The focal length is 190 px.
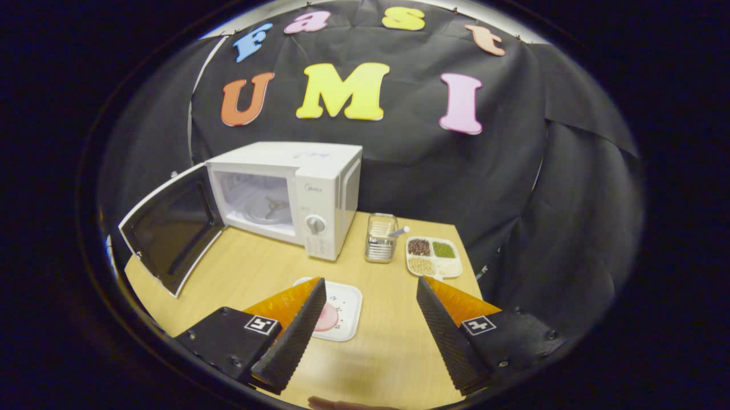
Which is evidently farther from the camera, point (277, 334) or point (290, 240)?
point (290, 240)

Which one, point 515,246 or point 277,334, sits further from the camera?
point 515,246

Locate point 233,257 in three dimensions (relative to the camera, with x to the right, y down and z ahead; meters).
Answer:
(-0.352, 0.144, 0.373)

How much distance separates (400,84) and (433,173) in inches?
15.81

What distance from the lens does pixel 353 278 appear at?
38.3 centimetres

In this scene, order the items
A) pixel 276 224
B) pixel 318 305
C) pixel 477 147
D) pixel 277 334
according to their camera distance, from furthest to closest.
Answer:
pixel 477 147
pixel 276 224
pixel 318 305
pixel 277 334

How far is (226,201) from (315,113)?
47.7 cm

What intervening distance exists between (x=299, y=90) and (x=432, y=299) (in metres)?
0.805

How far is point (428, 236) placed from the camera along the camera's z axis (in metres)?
0.548

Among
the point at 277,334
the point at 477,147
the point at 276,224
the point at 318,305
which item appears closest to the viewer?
the point at 277,334

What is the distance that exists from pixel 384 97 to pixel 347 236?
21.76 inches

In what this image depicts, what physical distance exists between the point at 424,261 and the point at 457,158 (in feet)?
1.429

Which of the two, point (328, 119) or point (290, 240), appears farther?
point (328, 119)

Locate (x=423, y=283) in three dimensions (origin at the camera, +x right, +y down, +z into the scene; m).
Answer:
(0.044, 0.067, 0.127)

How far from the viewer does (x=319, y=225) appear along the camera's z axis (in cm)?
34.6

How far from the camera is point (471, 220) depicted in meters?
0.697

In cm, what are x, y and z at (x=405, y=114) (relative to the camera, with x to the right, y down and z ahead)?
(13.6, -37.7, 55.1)

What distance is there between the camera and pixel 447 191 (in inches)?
25.74

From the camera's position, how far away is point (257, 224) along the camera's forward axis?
45.2 centimetres

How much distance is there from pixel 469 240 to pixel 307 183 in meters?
0.761

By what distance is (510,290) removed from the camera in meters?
0.576

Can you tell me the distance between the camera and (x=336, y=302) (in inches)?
12.18

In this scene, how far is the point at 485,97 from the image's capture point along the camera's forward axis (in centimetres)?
44.4
